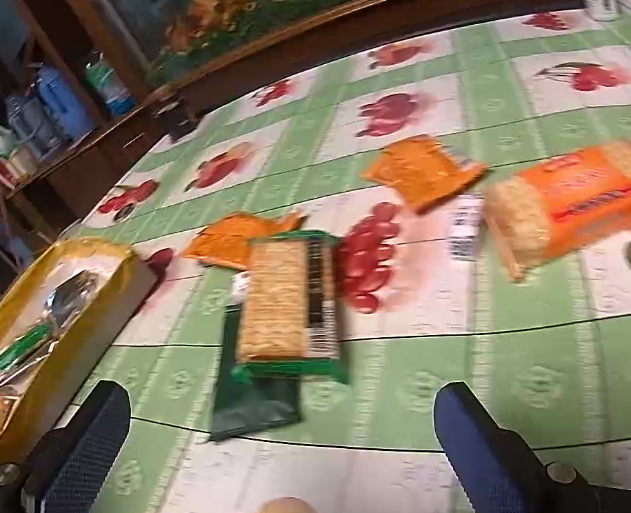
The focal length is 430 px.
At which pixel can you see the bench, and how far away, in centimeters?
(579, 367), 14.9 centimeters

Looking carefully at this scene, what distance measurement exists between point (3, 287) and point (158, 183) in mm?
3671

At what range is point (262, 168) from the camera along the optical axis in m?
0.418

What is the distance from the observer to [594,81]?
0.950ft

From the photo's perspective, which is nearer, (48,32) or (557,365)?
(557,365)

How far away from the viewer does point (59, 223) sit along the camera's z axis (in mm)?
1977

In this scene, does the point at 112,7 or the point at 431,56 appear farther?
the point at 112,7

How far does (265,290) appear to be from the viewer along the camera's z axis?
0.223 m

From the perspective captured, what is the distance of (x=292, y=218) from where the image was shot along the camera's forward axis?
0.304 metres

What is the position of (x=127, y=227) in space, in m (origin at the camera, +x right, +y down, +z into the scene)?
(-0.223, -0.036, 0.473)

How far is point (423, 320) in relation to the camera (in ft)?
0.668

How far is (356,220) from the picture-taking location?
28.6 centimetres

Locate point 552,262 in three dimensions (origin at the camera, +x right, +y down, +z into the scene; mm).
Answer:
(121, 2, 193)

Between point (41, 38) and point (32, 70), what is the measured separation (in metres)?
0.378

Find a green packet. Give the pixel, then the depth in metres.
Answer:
[254, 407], 0.199 metres

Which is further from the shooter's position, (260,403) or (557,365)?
(260,403)

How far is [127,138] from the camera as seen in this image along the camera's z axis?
1452 mm

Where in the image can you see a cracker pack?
(289, 305)

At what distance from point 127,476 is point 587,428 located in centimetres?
23.2

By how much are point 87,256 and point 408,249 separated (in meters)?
0.330
